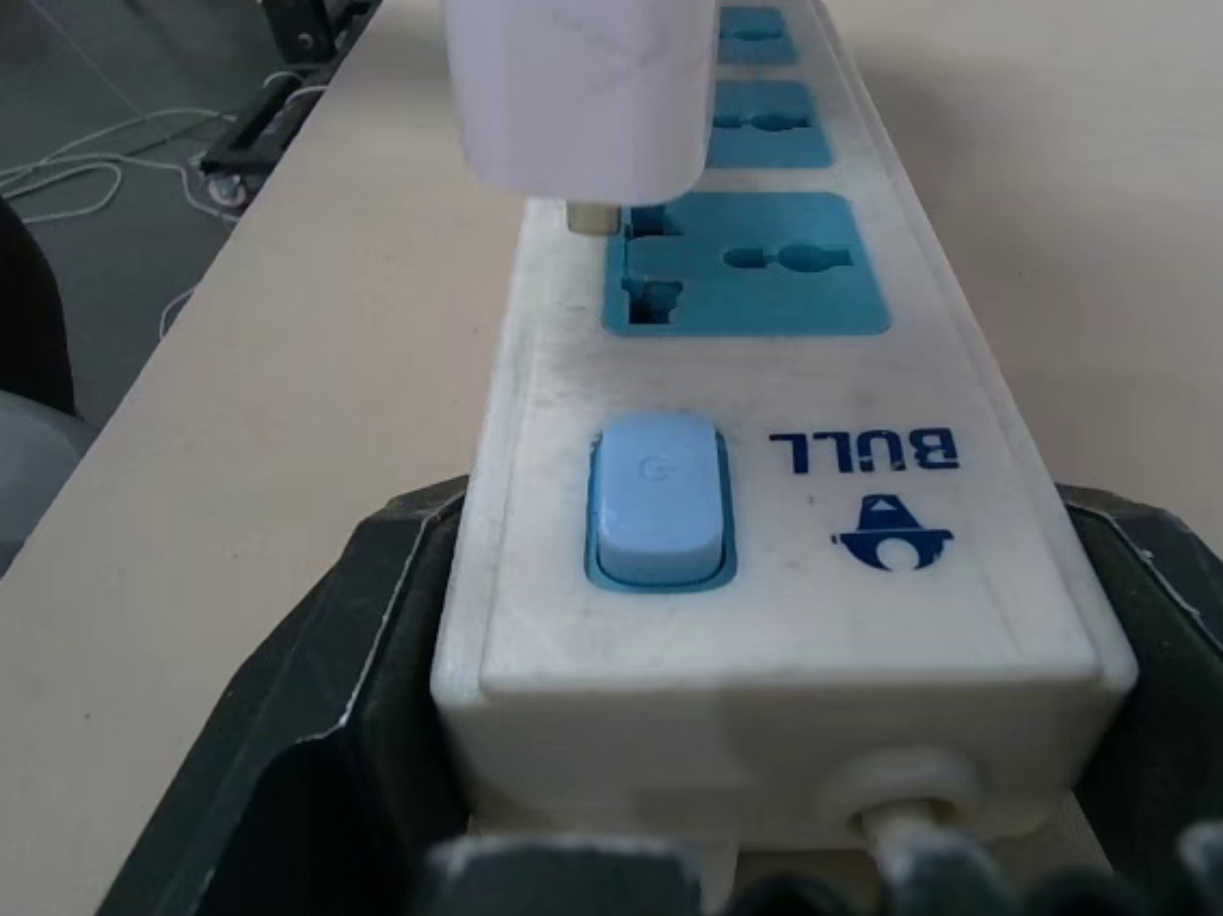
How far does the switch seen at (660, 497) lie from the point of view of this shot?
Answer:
I'd estimate 70 millimeters.
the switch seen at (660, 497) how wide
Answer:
Just about 11 millimeters.
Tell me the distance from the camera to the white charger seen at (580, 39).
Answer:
Around 65 millimeters.
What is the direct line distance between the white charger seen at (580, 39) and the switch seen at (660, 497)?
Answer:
It's about 36 millimeters.
